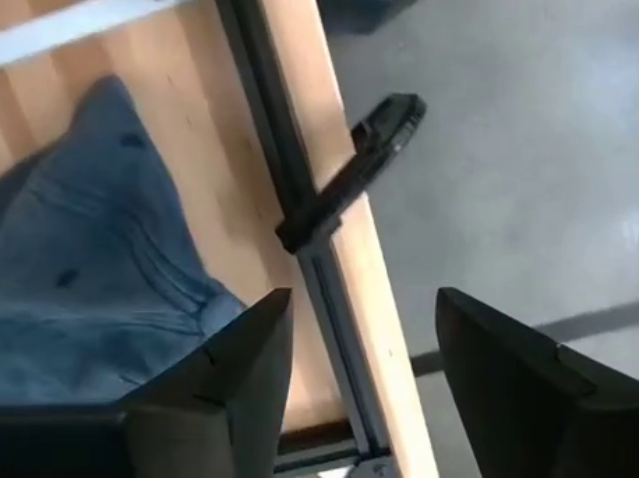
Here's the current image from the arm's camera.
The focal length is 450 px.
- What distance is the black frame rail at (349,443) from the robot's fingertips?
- Roughly 19.6 centimeters.
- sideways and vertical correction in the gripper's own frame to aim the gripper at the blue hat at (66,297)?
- Left: 14.1 centimeters, down: 5.5 centimeters.
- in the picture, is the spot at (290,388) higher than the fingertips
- No.
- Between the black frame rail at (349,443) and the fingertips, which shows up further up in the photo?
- The fingertips.
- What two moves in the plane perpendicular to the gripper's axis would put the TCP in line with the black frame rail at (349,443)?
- Right: 0.2 centimeters, down: 16.1 centimeters.
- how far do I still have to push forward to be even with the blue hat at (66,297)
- Roughly 10.1 centimeters.
